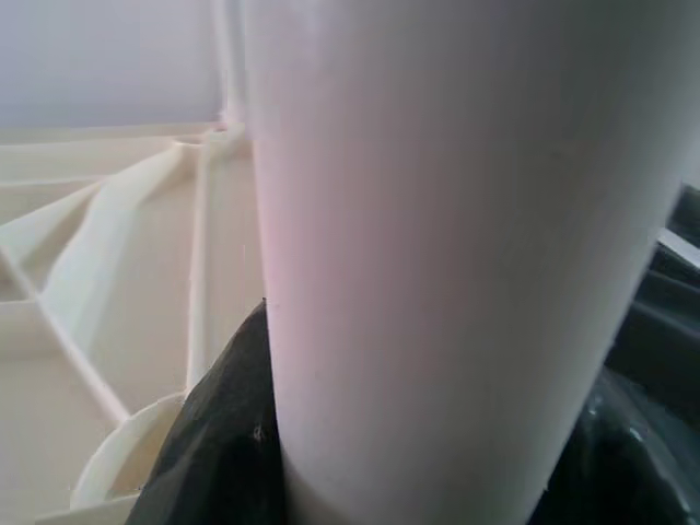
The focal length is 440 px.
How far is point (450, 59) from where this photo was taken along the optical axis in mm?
41

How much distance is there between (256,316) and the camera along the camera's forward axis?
0.231 feet

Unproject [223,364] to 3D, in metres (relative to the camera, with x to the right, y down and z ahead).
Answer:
(-0.019, 0.016, 0.065)

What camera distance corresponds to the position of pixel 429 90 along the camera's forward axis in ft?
0.14

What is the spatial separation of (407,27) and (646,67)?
0.84 inches

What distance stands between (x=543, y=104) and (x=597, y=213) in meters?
0.01

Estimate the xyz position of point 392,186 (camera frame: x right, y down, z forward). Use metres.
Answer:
(0.004, -0.007, 0.045)

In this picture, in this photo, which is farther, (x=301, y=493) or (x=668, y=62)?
(x=301, y=493)

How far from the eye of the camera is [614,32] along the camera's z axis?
37mm

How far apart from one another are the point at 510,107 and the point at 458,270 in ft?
0.06

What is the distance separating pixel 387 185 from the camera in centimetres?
4.5

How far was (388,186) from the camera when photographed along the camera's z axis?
45 millimetres

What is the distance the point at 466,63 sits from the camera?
0.04 m

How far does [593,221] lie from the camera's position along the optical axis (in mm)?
46

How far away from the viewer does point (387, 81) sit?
0.136 feet

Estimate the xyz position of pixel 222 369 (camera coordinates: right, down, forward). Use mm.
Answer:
(-19, 16, 64)

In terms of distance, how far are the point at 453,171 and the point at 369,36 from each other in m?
0.01

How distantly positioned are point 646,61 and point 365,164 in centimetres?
2.6
